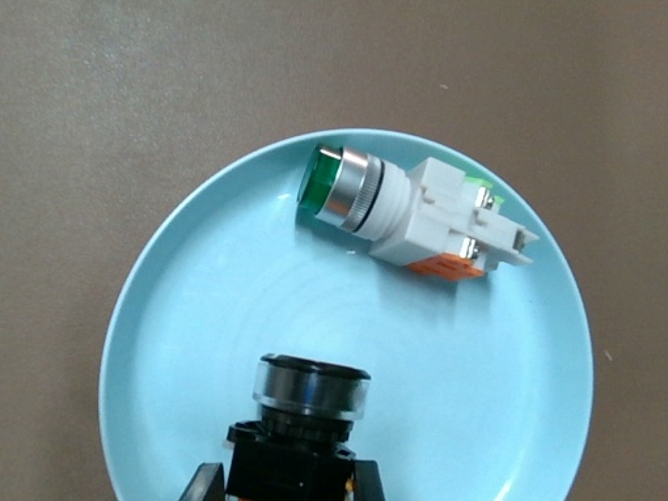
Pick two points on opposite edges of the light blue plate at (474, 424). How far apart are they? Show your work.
Real size ≈ 18.0 cm
Edge pixels: (115, 313), (590, 350)
Size in pixels = √((590 - 115)² + (350 - 313)²) = 476 px
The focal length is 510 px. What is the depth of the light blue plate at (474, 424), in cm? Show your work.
Depth = focal length · real size / size in pixels = 510 · 18.0 / 476 = 19.3 cm
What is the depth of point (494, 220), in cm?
17.3
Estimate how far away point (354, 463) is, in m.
0.156
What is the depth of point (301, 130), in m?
0.194
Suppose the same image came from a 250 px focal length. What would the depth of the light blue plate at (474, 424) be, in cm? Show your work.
Depth = focal length · real size / size in pixels = 250 · 18.0 / 476 = 9.5 cm
